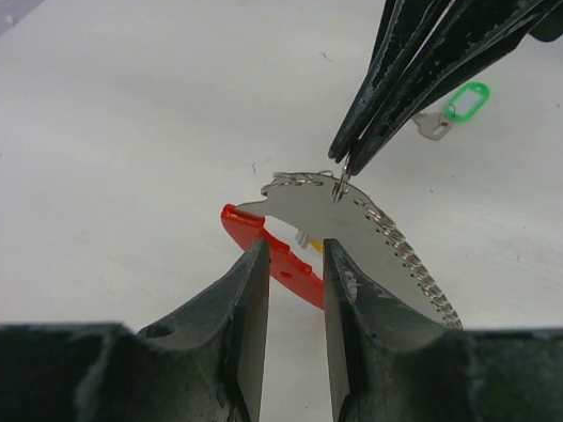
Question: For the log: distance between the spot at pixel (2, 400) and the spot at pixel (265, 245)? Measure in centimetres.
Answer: The 3D distance between the spot at pixel (2, 400) and the spot at pixel (265, 245) comes to 10.8 centimetres.

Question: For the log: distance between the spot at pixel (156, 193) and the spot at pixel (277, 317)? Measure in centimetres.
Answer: The 3D distance between the spot at pixel (156, 193) and the spot at pixel (277, 317) comes to 14.4 centimetres.

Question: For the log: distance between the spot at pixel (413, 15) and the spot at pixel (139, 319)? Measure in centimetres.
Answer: The 3D distance between the spot at pixel (413, 15) and the spot at pixel (139, 319) comes to 25.6 centimetres.

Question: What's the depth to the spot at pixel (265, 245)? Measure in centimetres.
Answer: In this image, the depth of the spot at pixel (265, 245) is roughly 13.9 centimetres.

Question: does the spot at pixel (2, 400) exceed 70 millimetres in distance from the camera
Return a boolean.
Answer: False

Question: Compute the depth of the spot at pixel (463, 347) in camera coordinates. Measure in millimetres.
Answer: Measured from the camera, the spot at pixel (463, 347) is 32 millimetres away.

